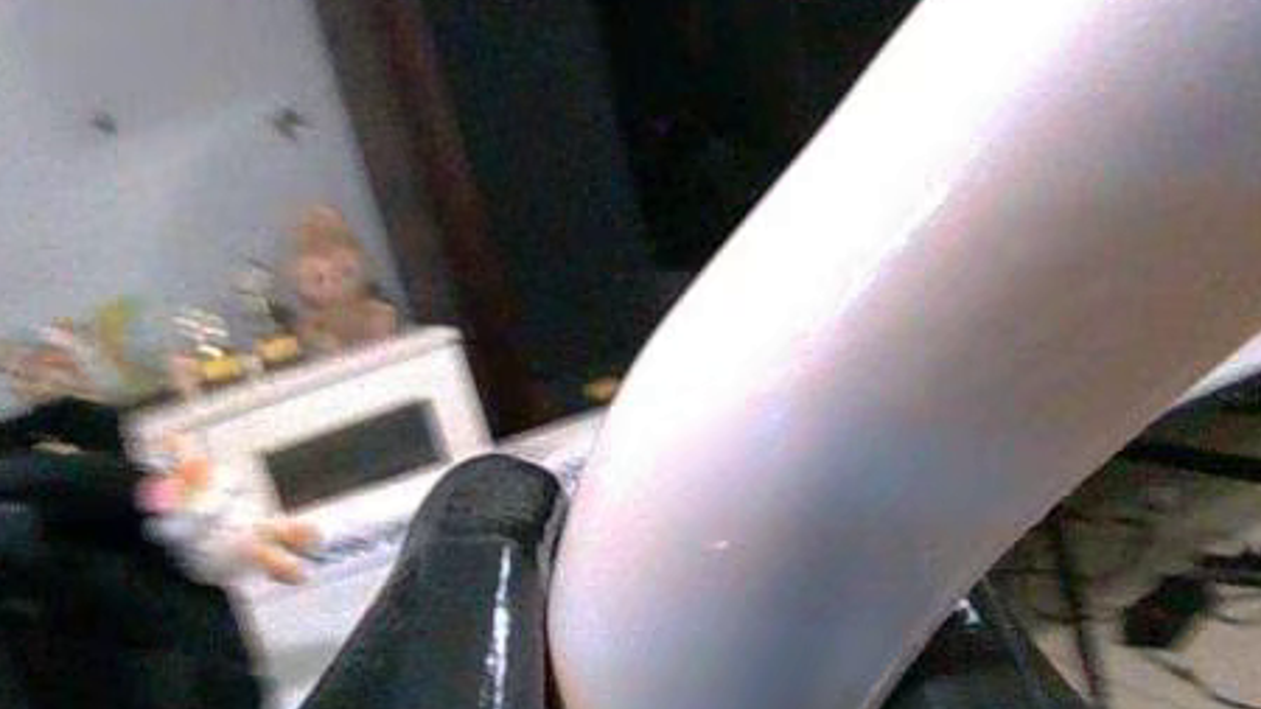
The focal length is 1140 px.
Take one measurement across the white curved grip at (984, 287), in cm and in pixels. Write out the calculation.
True span: about 2.5 cm
Edges: (820, 136), (1137, 429)
Span in the image = sqrt((1137 - 820)^2 + (429 - 136)^2) = 432 px
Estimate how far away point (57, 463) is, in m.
0.74
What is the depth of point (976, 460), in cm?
6.0
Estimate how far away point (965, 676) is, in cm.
6.1
